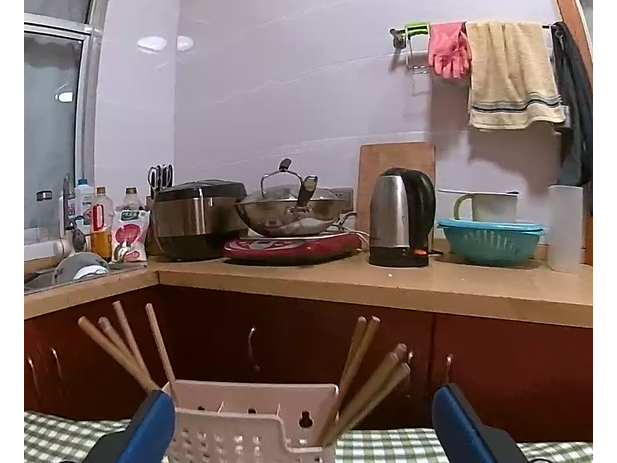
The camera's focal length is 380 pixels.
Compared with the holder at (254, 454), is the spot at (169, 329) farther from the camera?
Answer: Yes.
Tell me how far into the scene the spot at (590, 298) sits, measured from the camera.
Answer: Approximately 507 mm.
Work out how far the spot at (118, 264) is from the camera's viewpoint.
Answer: Approximately 1089 mm.
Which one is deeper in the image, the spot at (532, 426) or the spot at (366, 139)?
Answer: The spot at (366, 139).
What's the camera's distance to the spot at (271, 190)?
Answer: Approximately 967 mm.
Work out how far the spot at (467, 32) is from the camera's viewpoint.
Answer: Approximately 971 mm.
